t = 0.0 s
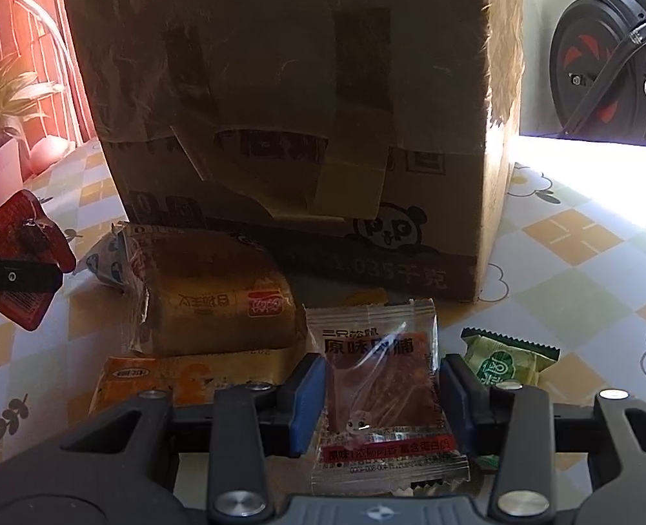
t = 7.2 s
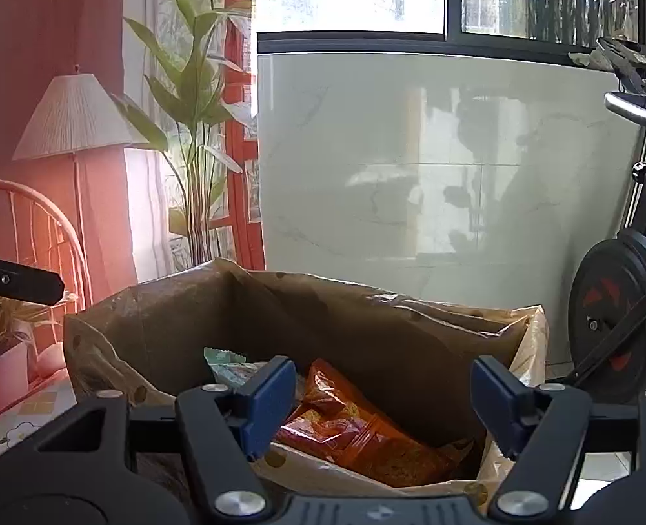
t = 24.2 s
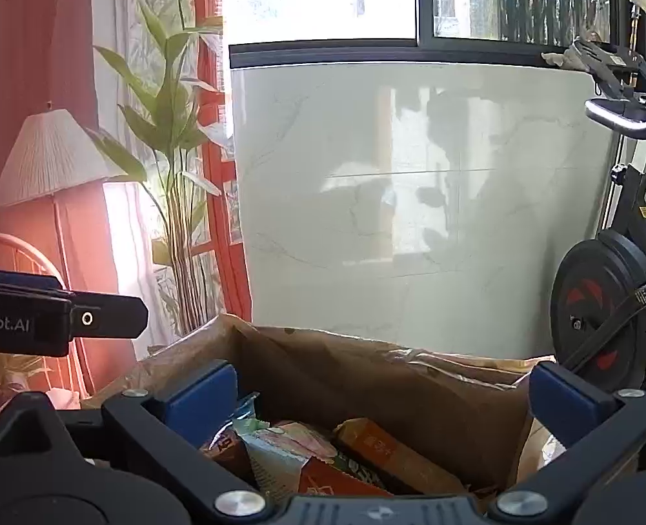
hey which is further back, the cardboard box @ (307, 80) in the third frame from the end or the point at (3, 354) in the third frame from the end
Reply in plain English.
The point at (3, 354) in the third frame from the end is deeper.
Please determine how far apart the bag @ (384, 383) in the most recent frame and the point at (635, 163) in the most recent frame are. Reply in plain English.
Roughly 0.926 m in a straight line.
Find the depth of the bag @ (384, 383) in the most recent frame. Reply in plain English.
It's 0.383 m away.
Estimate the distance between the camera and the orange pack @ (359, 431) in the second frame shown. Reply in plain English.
It's about 0.303 m away.
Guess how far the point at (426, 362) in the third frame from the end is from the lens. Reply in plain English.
0.128 m, roughly.
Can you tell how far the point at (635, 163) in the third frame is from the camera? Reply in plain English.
Its depth is about 0.932 m.
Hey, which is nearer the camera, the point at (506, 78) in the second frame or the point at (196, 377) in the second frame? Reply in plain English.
The point at (196, 377) in the second frame is in front.
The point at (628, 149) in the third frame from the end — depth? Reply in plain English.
It's about 0.413 m away.
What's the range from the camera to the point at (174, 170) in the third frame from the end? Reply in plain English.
About 0.320 m from the camera.
